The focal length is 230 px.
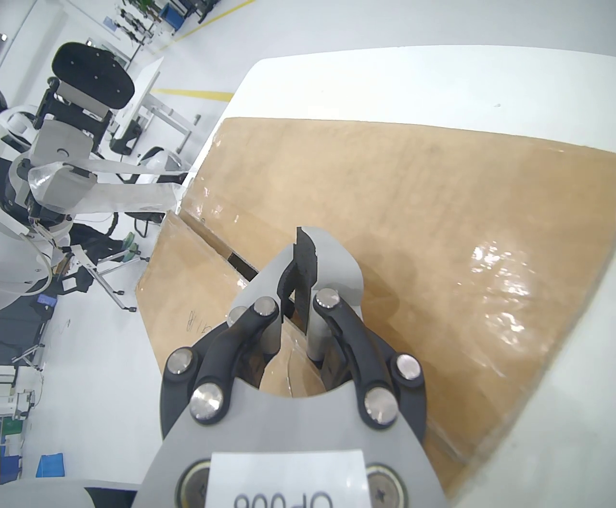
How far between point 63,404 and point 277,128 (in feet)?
12.713

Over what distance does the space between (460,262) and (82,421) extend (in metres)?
3.273

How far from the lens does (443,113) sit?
275 millimetres

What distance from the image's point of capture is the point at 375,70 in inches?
14.34

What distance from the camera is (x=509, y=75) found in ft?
0.777

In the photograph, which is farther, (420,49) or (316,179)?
(420,49)

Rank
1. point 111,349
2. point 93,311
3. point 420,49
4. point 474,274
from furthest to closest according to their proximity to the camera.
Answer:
1. point 93,311
2. point 111,349
3. point 420,49
4. point 474,274

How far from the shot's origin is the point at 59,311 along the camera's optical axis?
10.935 feet

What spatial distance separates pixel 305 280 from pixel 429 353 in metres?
0.060

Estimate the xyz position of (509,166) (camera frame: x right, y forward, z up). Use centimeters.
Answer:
(8.7, 9.0, 3.2)

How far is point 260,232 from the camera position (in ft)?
0.548

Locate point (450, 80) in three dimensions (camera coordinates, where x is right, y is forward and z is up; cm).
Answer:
(19.4, 28.0, 21.0)

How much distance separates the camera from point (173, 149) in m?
2.434

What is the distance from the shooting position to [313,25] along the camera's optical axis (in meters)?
1.690

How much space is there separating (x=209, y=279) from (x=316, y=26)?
2234mm

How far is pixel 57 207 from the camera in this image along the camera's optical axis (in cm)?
14.6

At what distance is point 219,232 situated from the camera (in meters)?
0.199

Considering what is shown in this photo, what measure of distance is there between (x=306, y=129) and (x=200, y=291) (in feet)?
0.494

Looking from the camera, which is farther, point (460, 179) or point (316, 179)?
point (316, 179)

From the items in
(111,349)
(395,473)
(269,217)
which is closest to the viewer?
(395,473)

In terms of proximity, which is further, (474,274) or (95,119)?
(95,119)

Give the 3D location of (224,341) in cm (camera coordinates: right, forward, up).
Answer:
(-2.4, 7.2, -3.1)

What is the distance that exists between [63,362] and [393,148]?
13.709ft
